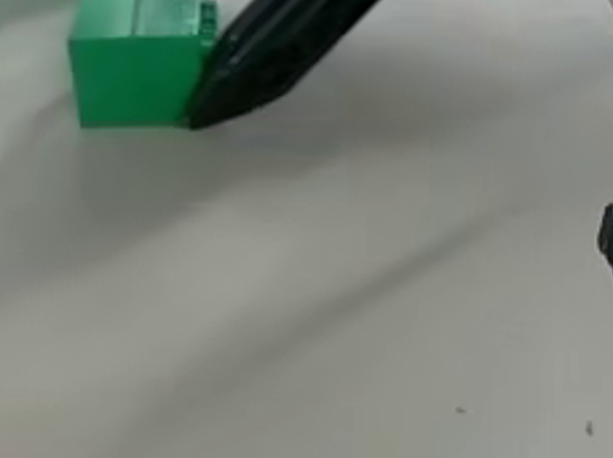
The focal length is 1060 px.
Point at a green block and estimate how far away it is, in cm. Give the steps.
Pixel: (135, 52)
Edge pixels: (70, 54), (207, 54)
Size in pixels = 207 - 70 = 137 px
True size ≈ 4.0 cm
Distance from the camera = focal length · true size / size in pixels = 1060 · 4.0 / 137 = 30.9 cm
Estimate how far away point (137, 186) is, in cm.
29.5
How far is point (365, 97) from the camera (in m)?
0.319
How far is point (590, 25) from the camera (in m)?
0.341
